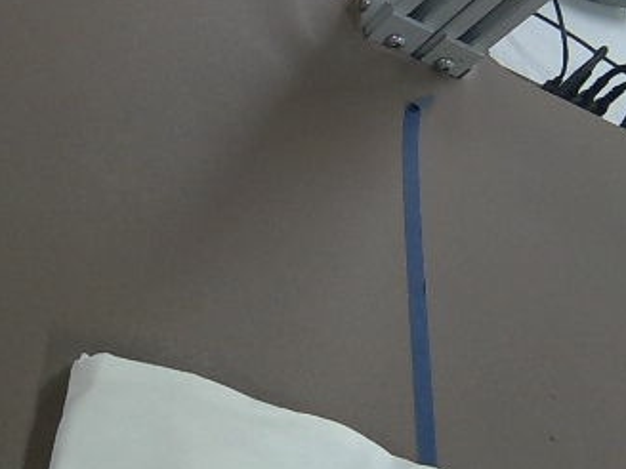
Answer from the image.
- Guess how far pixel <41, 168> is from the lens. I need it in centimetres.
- 32 centimetres
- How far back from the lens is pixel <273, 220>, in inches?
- 15 inches
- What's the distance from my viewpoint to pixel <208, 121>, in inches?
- 15 inches
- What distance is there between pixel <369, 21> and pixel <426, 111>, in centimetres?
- 5 centimetres
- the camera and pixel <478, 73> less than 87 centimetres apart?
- Yes
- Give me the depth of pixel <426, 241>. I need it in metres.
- 0.42 metres
